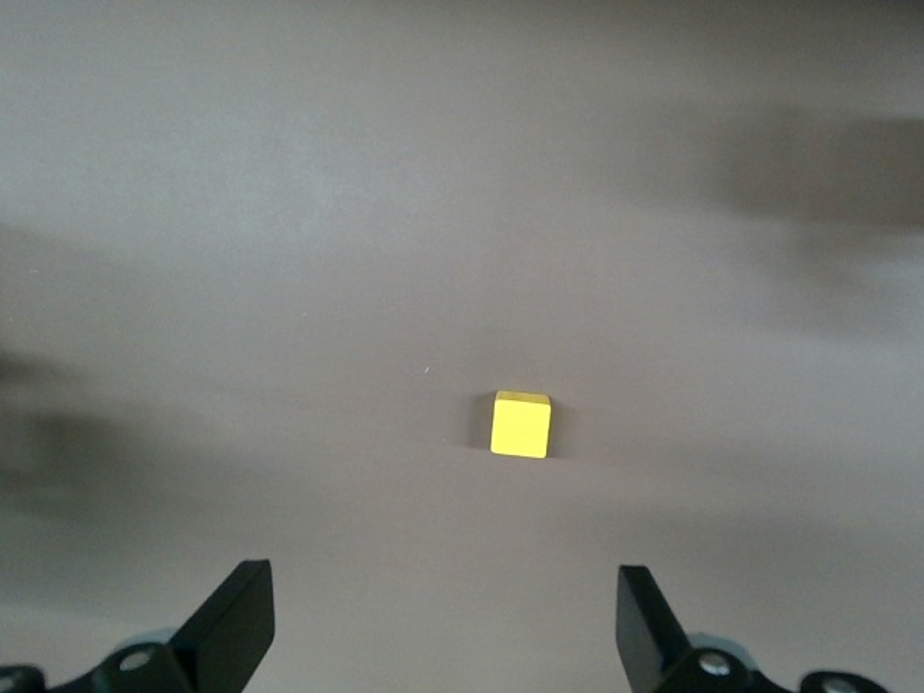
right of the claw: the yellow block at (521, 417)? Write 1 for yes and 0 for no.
1
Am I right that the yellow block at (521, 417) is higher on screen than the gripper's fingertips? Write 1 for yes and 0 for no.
1.
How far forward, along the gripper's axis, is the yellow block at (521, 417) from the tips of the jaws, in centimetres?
35.5 centimeters.
